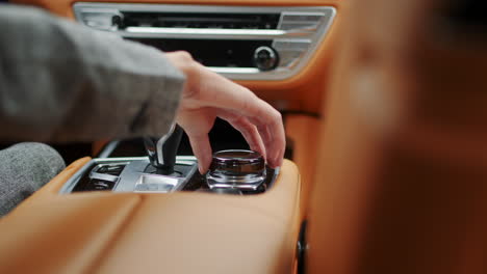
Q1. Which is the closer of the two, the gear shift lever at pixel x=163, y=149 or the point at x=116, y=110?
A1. the point at x=116, y=110

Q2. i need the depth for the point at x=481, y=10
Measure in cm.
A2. 32.6 centimetres

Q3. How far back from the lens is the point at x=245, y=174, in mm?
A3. 647 millimetres

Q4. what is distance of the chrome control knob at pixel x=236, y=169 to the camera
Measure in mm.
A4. 651 millimetres

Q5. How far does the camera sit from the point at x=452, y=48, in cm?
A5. 32.8 centimetres

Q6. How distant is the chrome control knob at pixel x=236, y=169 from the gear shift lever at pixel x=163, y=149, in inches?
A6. 3.4 inches

